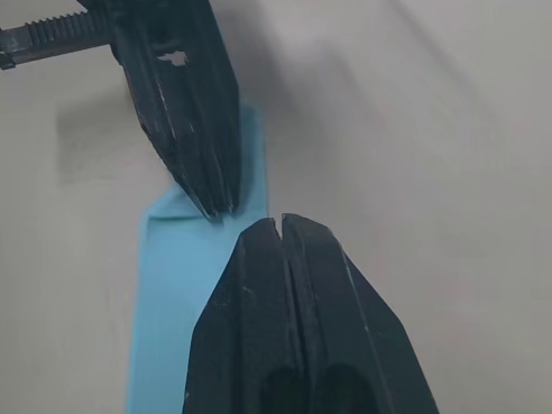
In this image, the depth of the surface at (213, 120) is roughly 134 mm.
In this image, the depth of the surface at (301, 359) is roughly 63 mm.
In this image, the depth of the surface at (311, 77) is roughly 179 mm.
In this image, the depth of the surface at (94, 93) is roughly 183 mm.
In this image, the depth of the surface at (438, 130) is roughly 162 mm.
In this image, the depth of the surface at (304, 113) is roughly 169 mm.
